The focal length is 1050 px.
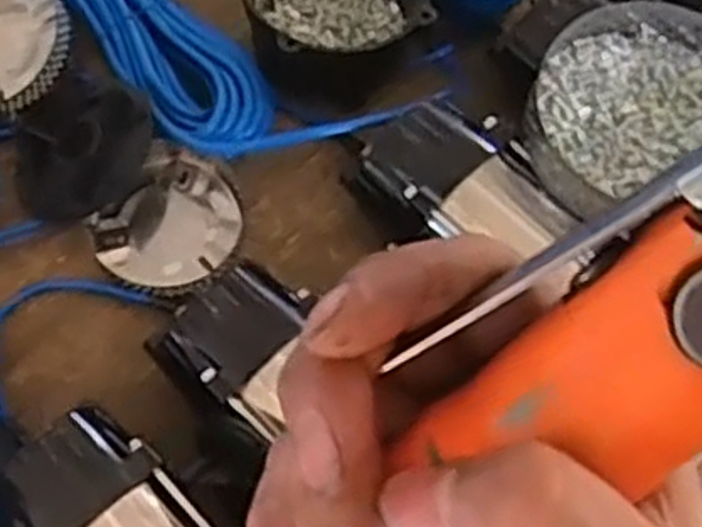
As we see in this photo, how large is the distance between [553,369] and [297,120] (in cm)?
58.2

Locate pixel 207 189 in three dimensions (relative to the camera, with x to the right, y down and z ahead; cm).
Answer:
(-10.1, -5.2, 72.8)

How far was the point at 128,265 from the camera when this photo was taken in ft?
2.321

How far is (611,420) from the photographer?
191mm

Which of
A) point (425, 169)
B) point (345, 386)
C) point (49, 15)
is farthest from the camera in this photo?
point (49, 15)

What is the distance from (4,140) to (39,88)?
45 mm

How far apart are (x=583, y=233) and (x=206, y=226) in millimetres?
537

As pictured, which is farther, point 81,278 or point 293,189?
point 293,189

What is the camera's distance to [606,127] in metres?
0.648

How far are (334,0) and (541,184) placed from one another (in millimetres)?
235

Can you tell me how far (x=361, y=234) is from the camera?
28.39 inches

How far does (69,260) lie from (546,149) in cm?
31.7

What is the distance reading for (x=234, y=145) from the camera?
0.711 m

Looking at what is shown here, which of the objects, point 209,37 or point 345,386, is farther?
point 209,37

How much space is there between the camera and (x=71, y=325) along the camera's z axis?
0.674 m

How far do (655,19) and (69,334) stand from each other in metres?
0.425

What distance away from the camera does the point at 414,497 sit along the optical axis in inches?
7.58

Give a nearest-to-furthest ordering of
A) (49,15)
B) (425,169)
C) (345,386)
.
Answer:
(345,386), (425,169), (49,15)

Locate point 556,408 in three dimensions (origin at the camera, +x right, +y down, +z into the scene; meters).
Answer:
(0.036, 0.026, 0.194)

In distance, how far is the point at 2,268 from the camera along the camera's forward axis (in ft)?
2.304

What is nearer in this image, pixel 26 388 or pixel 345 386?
pixel 345 386

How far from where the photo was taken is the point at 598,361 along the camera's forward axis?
190mm

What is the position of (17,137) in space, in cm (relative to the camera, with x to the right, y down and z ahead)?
(-23.4, -8.8, 71.4)
